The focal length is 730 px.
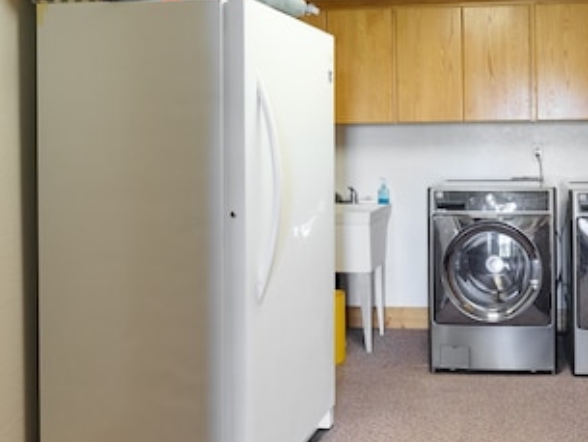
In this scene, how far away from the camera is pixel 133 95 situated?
238 cm

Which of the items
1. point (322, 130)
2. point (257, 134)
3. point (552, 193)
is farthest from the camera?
point (552, 193)

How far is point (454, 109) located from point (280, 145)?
2215mm

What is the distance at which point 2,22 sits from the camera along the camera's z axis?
8.18ft

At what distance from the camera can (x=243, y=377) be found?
2.30 m

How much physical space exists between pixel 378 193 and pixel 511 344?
149 centimetres

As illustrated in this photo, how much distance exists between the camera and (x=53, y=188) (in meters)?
2.51

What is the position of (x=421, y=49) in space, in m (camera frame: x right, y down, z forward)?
(0.79, -1.06, 4.41)

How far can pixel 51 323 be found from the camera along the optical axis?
253cm

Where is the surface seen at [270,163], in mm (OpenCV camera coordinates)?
(-68, -188, 2403)

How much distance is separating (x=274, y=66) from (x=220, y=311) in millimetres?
813

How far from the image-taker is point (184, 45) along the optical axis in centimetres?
230

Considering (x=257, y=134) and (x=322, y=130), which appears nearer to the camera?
(x=257, y=134)

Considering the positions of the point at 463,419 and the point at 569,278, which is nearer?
the point at 463,419

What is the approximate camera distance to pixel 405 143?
493cm

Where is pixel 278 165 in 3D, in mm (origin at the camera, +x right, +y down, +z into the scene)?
(-44, -184, 2425)

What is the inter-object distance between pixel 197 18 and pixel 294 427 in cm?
146

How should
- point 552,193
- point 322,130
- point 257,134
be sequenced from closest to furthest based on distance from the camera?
1. point 257,134
2. point 322,130
3. point 552,193

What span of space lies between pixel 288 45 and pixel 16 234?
3.56ft

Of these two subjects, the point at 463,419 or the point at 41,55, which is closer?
the point at 41,55

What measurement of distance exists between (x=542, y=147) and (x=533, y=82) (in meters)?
0.59

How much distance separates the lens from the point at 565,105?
419 centimetres

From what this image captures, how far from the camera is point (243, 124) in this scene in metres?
2.26
